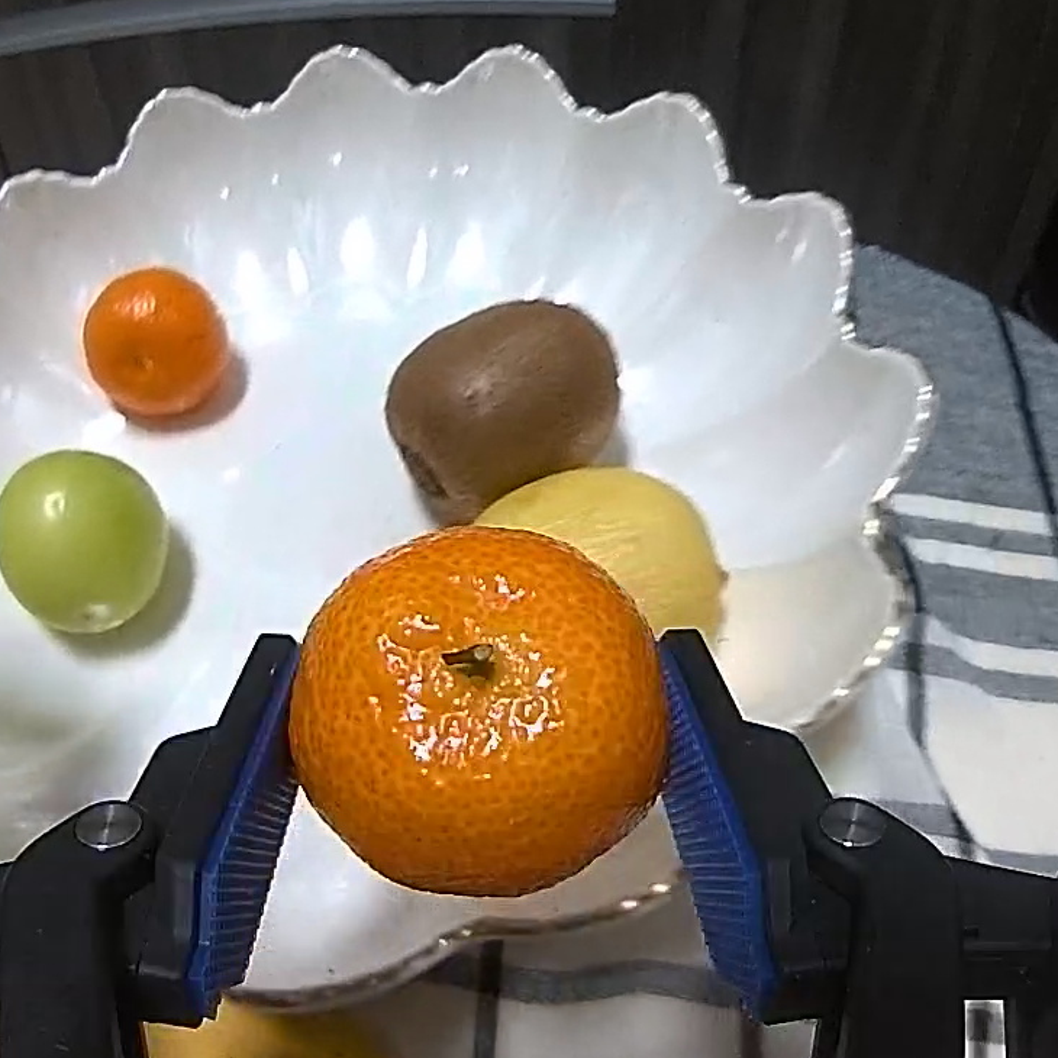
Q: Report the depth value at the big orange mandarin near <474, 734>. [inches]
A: 3.6 inches
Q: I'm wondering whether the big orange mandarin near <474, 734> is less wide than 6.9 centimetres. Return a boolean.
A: true
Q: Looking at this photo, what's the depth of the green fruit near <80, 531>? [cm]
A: 20.2 centimetres
